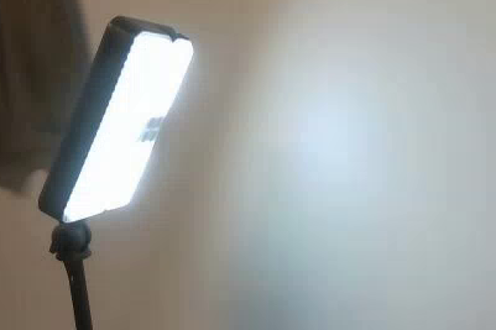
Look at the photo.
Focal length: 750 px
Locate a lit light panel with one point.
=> (120,120)
